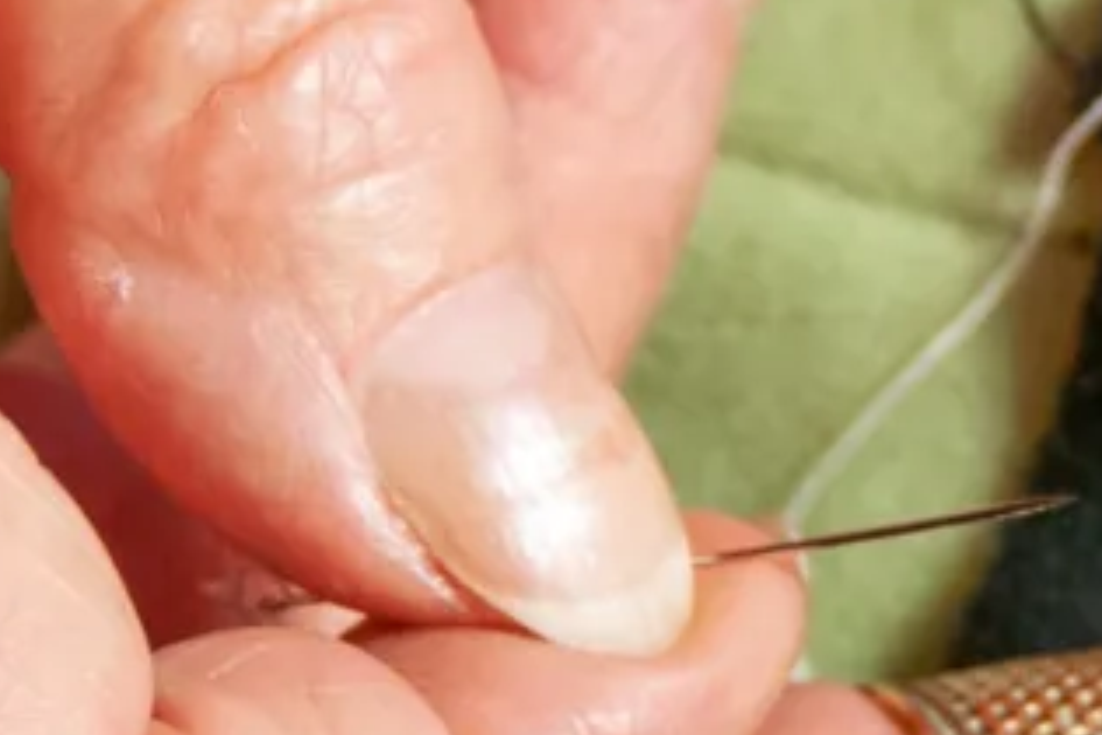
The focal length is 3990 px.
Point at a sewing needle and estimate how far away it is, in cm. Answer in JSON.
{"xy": [897, 530], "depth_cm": 19.3}
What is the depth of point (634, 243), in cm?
22.5
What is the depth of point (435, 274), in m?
0.18
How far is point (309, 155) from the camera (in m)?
0.18
